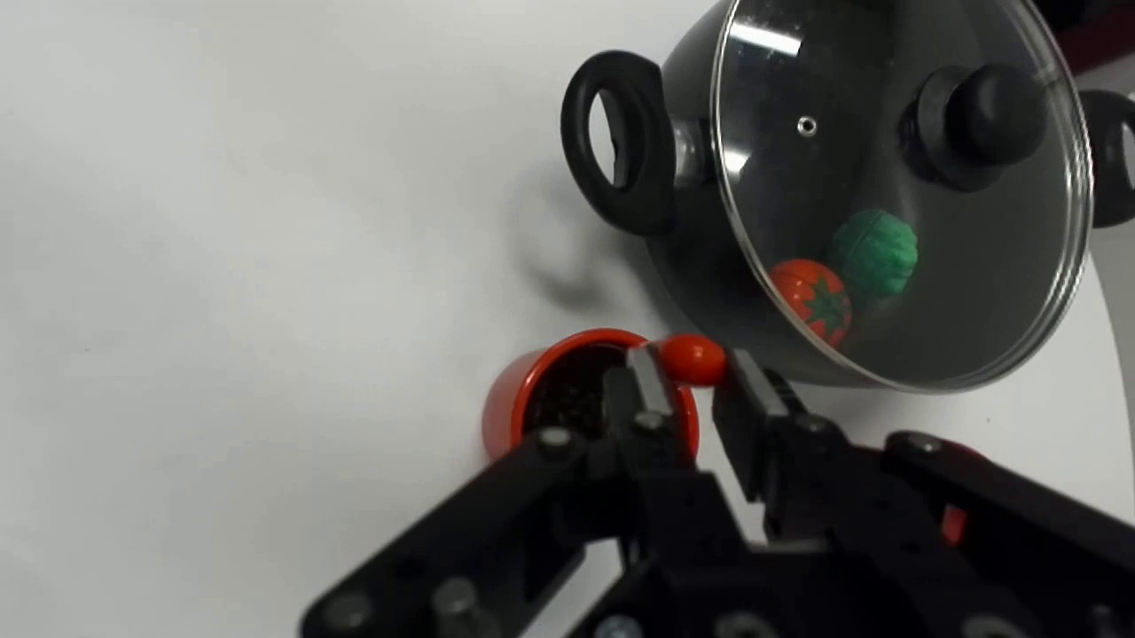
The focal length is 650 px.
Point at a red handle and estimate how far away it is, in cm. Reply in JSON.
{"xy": [692, 360], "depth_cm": 16.2}
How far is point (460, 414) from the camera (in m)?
0.353
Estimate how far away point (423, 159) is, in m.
0.355
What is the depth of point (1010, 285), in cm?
38.4
